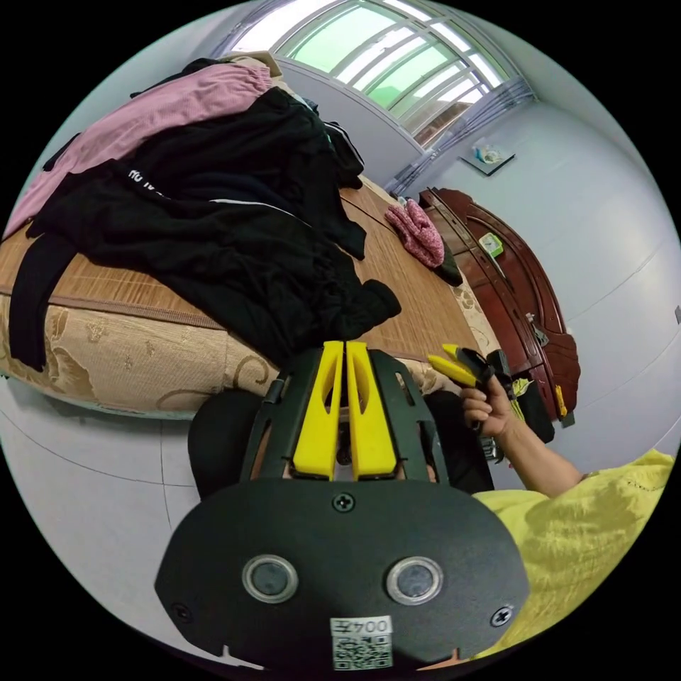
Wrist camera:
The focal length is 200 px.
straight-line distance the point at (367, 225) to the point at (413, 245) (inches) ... 17.2
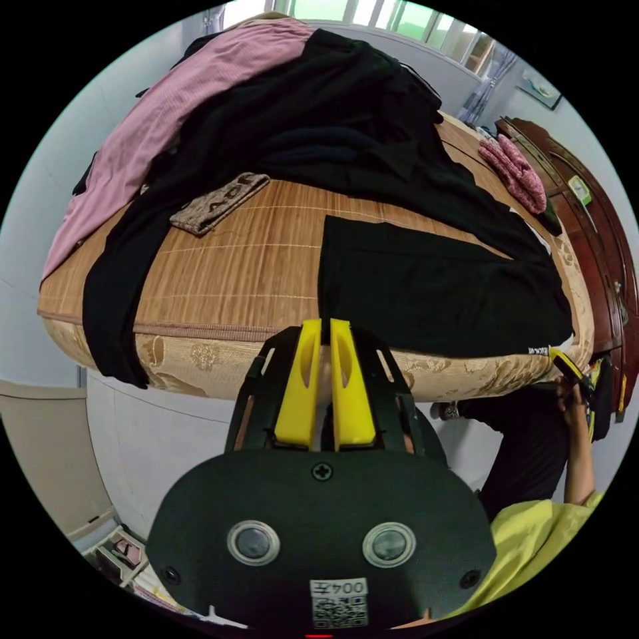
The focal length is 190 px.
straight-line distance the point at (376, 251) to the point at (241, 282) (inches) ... 9.2
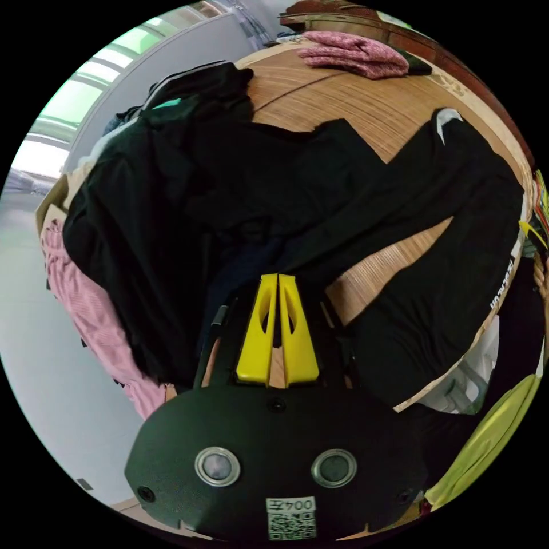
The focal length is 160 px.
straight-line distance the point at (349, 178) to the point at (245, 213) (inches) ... 10.4
